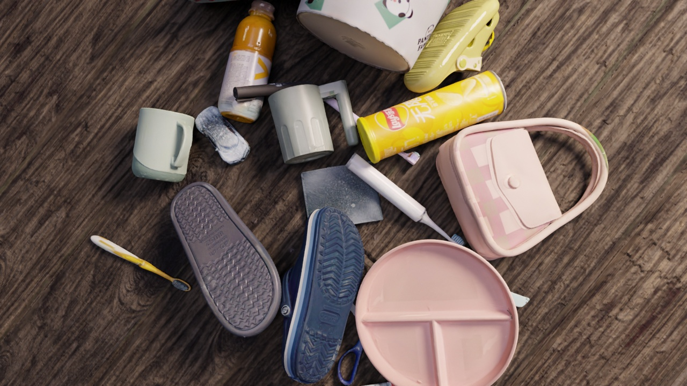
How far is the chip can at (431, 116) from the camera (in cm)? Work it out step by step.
Edges: (360, 141), (504, 88)
Physical size across the view ~ 22.8 cm
Size in pixels = sqrt((504 - 360)**2 + (141 - 88)**2) = 153 px
Focal length ~ 490 px
Depth = focal length * physical size / size in pixels = 490 * 22.8 / 153 = 73.0 cm
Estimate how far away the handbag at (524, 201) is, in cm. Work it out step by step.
Edges: (436, 169), (607, 169)
Physical size across the view ~ 25.2 cm
Size in pixels = 607 - 436 = 171 px
Depth = focal length * physical size / size in pixels = 490 * 25.2 / 171 = 72.2 cm
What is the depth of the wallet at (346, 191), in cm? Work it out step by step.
Edges: (303, 193), (378, 194)
Physical size across the view ~ 12.0 cm
Size in pixels = sqrt((378 - 303)**2 + (194 - 193)**2) = 75 px
Depth = focal length * physical size / size in pixels = 490 * 12.0 / 75 = 78.4 cm
